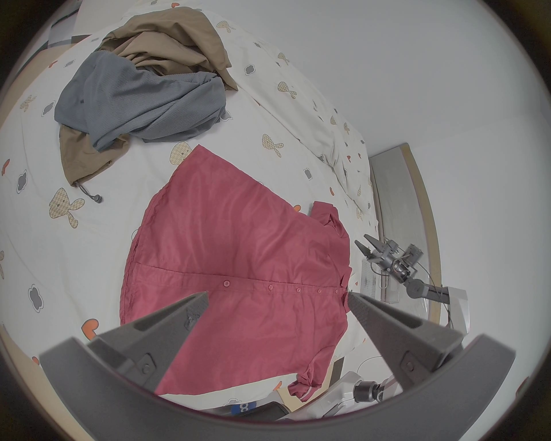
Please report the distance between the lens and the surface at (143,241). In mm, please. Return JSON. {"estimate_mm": 185}
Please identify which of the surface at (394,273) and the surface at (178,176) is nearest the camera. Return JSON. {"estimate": "surface at (178,176)"}
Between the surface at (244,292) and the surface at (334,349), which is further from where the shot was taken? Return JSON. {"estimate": "surface at (334,349)"}
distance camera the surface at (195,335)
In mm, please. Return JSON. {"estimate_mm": 202}
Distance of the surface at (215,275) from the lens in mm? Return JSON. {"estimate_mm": 247}
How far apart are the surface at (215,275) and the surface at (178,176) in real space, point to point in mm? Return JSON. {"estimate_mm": 190}
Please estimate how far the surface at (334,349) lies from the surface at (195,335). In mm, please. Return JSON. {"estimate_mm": 481}
